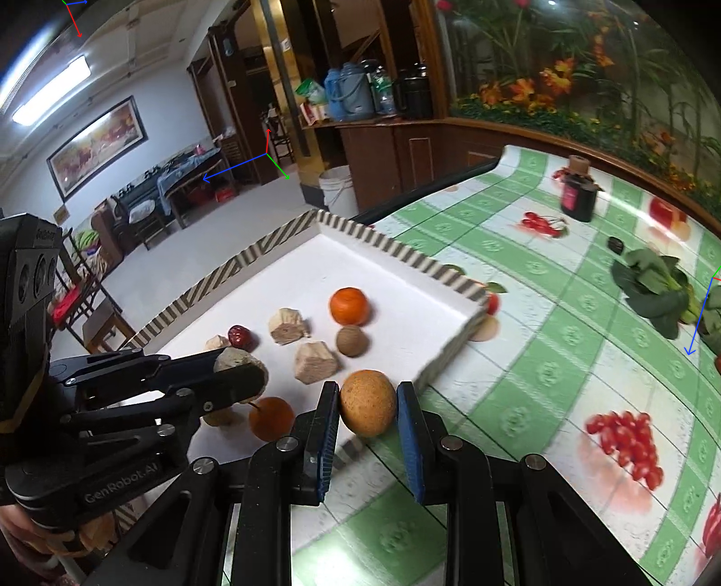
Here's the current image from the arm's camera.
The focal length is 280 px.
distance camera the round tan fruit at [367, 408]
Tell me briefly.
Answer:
10.7 centimeters.
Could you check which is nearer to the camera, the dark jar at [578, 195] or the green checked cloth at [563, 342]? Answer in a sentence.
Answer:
The green checked cloth is closer.
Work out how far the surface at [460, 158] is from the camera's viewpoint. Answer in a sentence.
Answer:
That's 111.8 centimeters.
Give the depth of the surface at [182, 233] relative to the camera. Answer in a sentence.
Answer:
It's roughly 275.5 centimeters from the lens.
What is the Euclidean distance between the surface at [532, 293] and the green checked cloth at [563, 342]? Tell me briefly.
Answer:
Straight line: 5.9 centimeters.
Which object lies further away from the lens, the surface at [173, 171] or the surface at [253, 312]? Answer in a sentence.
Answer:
The surface at [173, 171] is deeper.
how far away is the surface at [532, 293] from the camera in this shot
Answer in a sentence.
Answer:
The camera is 22.5 centimeters from the surface at [532, 293].
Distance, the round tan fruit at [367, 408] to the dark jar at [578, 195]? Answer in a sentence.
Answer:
The distance is about 40.1 centimeters.
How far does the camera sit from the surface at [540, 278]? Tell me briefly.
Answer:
23.4 centimeters, roughly.
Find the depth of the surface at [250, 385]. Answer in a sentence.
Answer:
That's 13.4 centimeters.
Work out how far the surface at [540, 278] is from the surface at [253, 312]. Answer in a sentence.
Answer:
My estimate is 28.7 centimeters.
